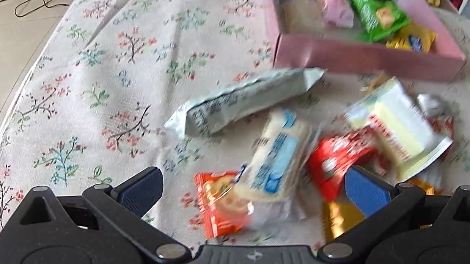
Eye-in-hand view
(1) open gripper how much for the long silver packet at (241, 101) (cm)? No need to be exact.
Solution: 3 cm
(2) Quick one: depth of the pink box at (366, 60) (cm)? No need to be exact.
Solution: That's 28 cm.
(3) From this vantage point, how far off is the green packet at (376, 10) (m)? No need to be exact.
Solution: 0.32 m or so.
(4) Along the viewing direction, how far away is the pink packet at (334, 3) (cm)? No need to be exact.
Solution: About 33 cm.
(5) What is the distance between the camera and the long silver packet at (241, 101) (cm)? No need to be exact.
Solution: Estimated at 23 cm.
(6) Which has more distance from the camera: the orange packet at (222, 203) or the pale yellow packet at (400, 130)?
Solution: The pale yellow packet is farther.
